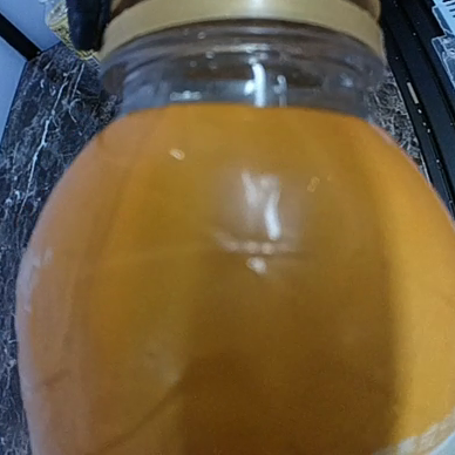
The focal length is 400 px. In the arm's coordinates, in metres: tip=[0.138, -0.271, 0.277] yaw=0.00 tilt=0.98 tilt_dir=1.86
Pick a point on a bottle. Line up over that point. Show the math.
Bottle: pixel (248, 279)
Spot straight below the gripper: (241, 388)
Error right in the image ≈ 0.025 m
Error up in the image ≈ 0.014 m
Image right, in the arm's axes = (cos(yaw), sin(yaw)) = (cos(0.00), sin(0.00)) = (1.000, 0.000)
Image up, in the arm's axes = (-sin(yaw), cos(yaw)) = (0.000, 1.000)
Move = error right × image right + error up × image up = 0.025 × (1.000, 0.000) + 0.014 × (0.000, 1.000) = (0.025, 0.014) m
Goal = tip + move = (0.138, -0.271) + (0.025, 0.014) = (0.163, -0.257) m
Distance to move = √(0.025² + 0.014²) = 0.029 m
Lined up before moving (within 0.02 m)? 0.029 ≥ 0.02, so no
